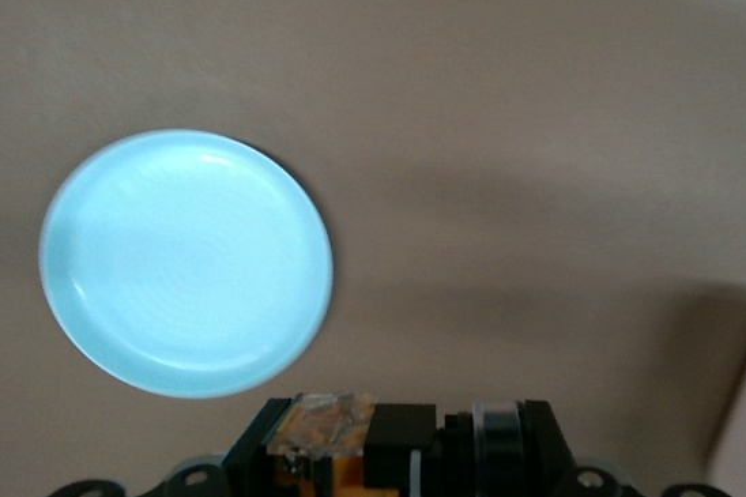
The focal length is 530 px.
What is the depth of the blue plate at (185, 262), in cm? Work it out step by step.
Real span: about 19.0 cm
Opposite edges: (40, 264), (331, 264)
Span in pixels = 331 - 40 = 291 px
Distance = focal length * real span / span in pixels = 530 * 19.0 / 291 = 34.6 cm
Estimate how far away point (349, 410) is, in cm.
14.4
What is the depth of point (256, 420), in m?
0.14
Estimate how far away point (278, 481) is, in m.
0.13
